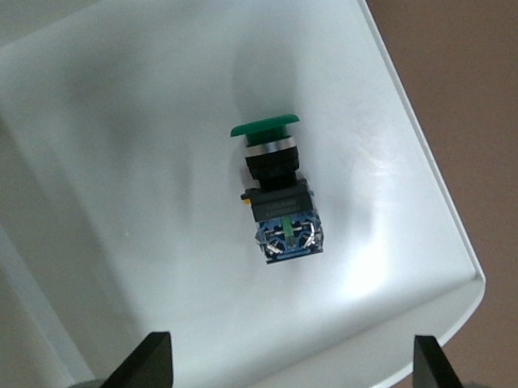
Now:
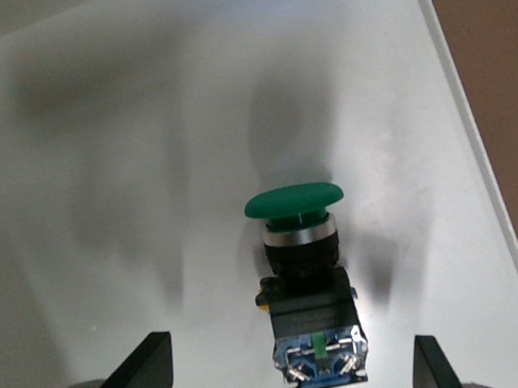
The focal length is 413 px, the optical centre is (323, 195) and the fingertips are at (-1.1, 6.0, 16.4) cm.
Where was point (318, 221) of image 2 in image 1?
[282, 137]
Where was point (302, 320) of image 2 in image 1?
[273, 208]
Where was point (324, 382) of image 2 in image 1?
[292, 253]
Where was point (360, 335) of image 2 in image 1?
[315, 217]
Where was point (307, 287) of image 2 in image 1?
[277, 185]
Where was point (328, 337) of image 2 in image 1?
[292, 220]
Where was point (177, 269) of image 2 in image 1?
[185, 184]
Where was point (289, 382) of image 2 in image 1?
[268, 255]
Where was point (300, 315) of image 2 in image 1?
[272, 204]
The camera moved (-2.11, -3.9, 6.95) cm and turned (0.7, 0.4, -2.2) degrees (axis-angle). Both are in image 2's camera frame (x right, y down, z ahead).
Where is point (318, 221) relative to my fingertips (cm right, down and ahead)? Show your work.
Same point in image 1: (282, 137)
Lens distortion: small
Without the rotation = (282, 137) rotated by (-0.7, -0.4, 2.2) degrees = (281, 141)
Parallax in y = 141 − 221 = -80 px
Pixels from centre = 141 − 195 = -54 px
Depth = (focal length × move down − pixels from centre × move ahead) / parallax = (413 × (-3.9) − (-54) × 6.95) / (-80) = (-1610.7 − (-375.3)) / (-80) = -1235.4 / (-80) = 15.4 cm
Right of the camera = (x − centre x) × depth / focal length = (318 − 323) × 15.4 / 413 = -0.2 cm
Down from the camera = (y − centre y) × depth / focal length = (221 − 195) × 15.4 / 413 = 1.0 cm
From the fingertips = (right, down, depth) − fingertips = (-0.2, 1.0, 15.4) − (-1.1, 6.0, 16.4) = (0.9, -5.0, -1.0) cm
Is that point where the fingertips would close? no
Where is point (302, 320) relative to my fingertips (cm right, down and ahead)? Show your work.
Same point in image 1: (273, 208)
Lens distortion: small
Without the rotation = (273, 208) rotated by (-0.7, -0.4, 2.2) degrees = (269, 211)
Parallax in y = 211 − 320 = -109 px
Pixels from centre = 211 − 195 = 16 px
Depth = (focal length × move down − pixels from centre × move ahead) / parallax = (413 × (-3.9) − 16 × 6.95) / (-109) = (-1610.7 − 111.2) / (-109) = -1721.9 / (-109) = 15.8 cm
Right of the camera = (x − centre x) × depth / focal length = (302 − 323) × 15.8 / 413 = -0.8 cm
Down from the camera = (y − centre y) × depth / focal length = (320 − 195) × 15.8 / 413 = 4.8 cm
From the fingertips = (right, down, depth) − fingertips = (-0.8, 4.8, 15.8) − (-1.1, 6.0, 16.4) = (0.3, -1.2, -0.6) cm
Is that point where the fingertips would close? maybe
